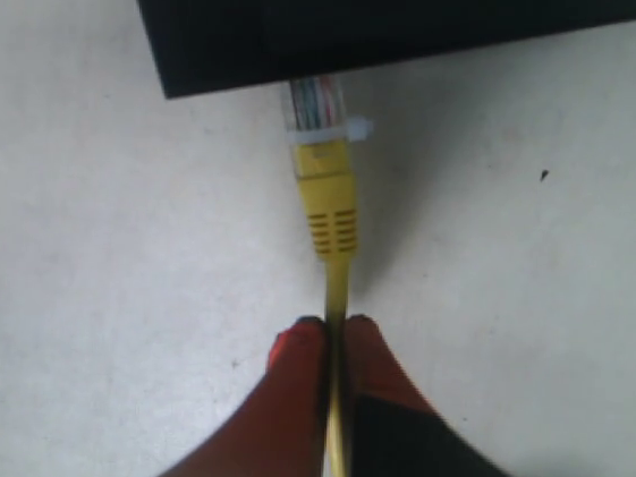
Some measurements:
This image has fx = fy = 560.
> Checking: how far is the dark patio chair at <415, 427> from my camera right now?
no dark patio chair in this image
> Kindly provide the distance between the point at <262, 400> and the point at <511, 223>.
7.5cm
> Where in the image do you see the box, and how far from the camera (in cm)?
<401, 6>, 8.4cm
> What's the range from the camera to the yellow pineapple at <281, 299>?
not in view
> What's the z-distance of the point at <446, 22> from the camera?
8.4cm
